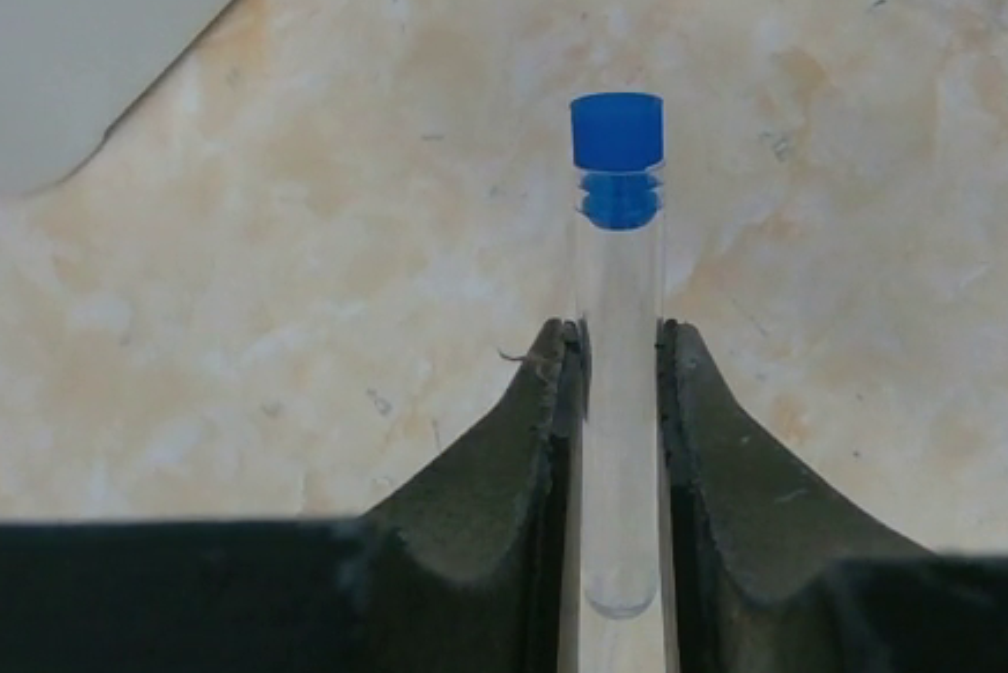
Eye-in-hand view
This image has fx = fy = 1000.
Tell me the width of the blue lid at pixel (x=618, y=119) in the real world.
0.012 m.
